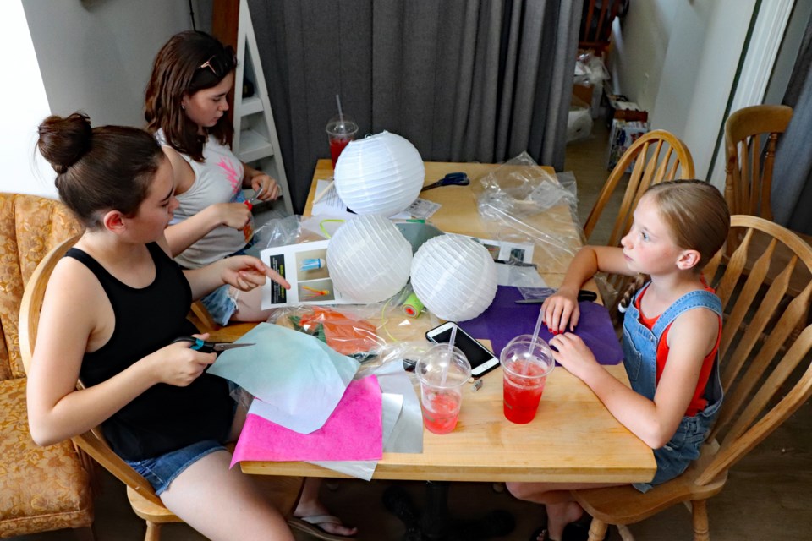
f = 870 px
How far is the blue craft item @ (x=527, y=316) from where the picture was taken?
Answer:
1604 millimeters
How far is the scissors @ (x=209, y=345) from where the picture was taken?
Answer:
1423 millimeters
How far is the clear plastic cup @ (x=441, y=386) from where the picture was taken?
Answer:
1350 millimeters
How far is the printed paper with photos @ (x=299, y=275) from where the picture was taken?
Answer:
1687 millimeters
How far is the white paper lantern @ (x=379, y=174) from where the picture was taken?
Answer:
1801 millimeters
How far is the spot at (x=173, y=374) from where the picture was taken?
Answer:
1375 millimeters
